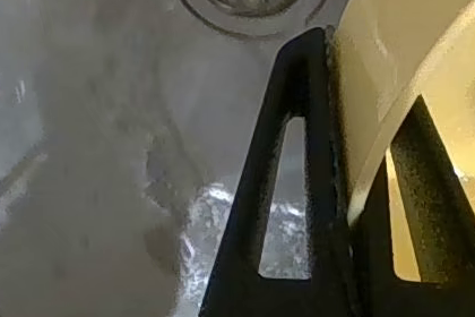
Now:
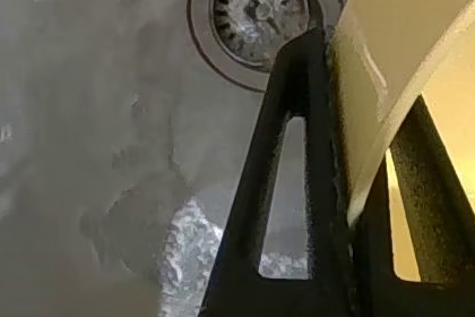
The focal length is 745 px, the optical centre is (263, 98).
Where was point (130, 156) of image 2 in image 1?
[120, 113]
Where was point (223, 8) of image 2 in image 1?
out of view
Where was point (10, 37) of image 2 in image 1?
out of view
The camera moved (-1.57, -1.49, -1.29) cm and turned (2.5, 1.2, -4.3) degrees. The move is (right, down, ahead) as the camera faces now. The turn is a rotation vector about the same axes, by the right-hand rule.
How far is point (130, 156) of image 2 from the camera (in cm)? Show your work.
In image 1: (120, 113)
Lens distortion: small
With the camera's turn undone = (120, 113) rotated by (-2.5, -1.2, 4.3) degrees = (102, 134)
Parallax in x = 102 - 130 = -28 px
Pixels from centre = 102 - 263 = -161 px
Depth = (focal length · move right - pixels from centre · move ahead) / parallax = (745 · (-1.57) - (-161) · (-1.29)) / (-28) = (-1169.65 - 207.69) / (-28) = -1377.34 / (-28) = 49.2 cm
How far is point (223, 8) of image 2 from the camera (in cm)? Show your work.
In image 1: out of view, so can't triangulate
Depth by eye ≈ 53.0 cm
